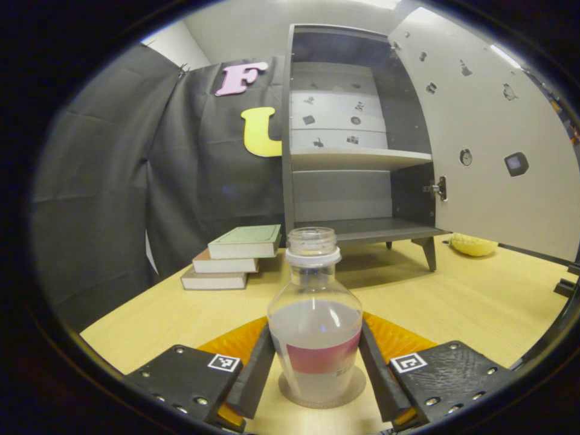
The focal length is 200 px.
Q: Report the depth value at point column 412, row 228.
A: about 41.4 cm
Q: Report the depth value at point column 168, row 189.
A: about 79.3 cm
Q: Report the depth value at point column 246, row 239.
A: about 49.7 cm
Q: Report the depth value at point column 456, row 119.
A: about 24.5 cm
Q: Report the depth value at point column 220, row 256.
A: about 46.3 cm
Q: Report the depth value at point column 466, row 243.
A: about 43.5 cm
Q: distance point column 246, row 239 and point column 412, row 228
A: about 43.1 cm
